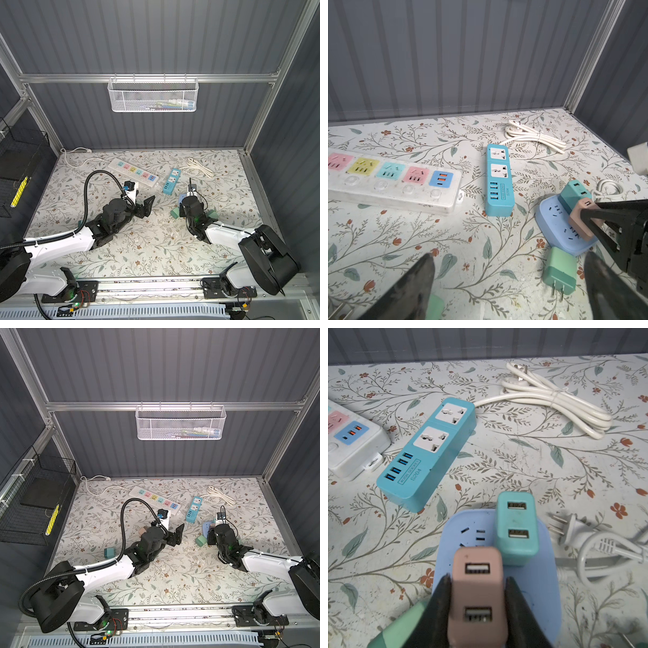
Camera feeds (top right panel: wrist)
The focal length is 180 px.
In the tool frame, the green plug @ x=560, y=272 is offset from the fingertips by 7.4 centimetres right, 15.9 centimetres down and 9.8 centimetres forward.
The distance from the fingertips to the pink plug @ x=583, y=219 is 20.0 centimetres.
